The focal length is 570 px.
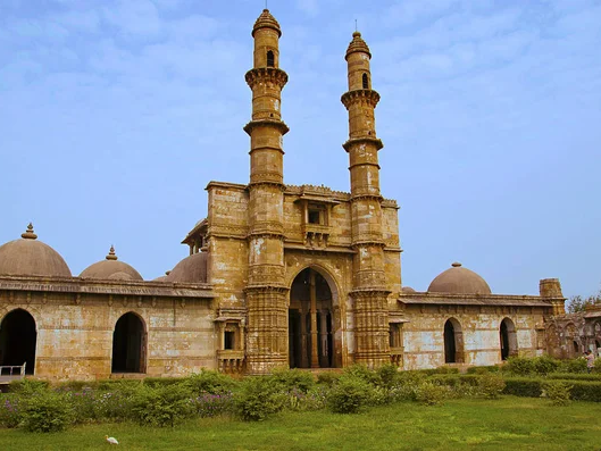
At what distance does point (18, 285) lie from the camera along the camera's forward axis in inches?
970

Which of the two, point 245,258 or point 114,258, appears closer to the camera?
point 245,258

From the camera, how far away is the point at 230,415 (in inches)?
602

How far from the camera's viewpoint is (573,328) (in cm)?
3510

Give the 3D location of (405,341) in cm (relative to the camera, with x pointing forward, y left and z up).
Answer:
(3299, -607, -673)

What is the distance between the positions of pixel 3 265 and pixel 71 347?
5.91 metres

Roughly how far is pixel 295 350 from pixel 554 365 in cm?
1550

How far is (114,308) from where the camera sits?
2671 centimetres

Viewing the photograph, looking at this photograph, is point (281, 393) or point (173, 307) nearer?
point (281, 393)

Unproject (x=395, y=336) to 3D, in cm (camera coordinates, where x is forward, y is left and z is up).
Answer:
(3228, -542, -633)

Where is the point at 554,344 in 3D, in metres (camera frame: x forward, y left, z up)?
(36.57, -16.45, -7.71)

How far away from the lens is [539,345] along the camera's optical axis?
37267mm

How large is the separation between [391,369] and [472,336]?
1705cm

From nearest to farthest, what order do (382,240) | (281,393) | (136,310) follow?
(281,393)
(136,310)
(382,240)

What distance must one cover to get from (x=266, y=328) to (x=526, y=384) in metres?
12.7

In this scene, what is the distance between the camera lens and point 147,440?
478 inches

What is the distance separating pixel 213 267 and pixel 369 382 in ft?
39.8

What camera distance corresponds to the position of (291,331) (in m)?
35.6

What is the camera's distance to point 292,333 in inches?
1400

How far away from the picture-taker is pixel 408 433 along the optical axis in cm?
1274

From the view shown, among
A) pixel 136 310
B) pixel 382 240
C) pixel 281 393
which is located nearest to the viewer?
pixel 281 393

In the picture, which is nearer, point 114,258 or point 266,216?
point 266,216

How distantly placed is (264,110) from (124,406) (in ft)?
64.2
